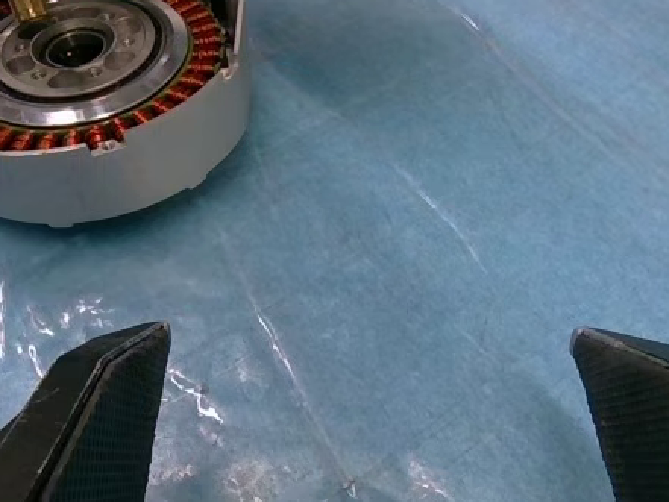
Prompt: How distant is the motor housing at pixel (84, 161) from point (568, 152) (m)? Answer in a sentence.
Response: The real-world distance between point (568, 152) and the motor housing at pixel (84, 161) is approximately 0.133 m.

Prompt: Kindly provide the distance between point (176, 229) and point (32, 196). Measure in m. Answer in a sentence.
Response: Point (176, 229) and point (32, 196) sit about 0.036 m from each other.

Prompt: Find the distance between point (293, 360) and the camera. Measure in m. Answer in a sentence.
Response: The distance from the camera to point (293, 360) is 0.138 m.

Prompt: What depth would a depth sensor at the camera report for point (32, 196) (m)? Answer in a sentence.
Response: From where the picture was taken, point (32, 196) is about 0.138 m away.

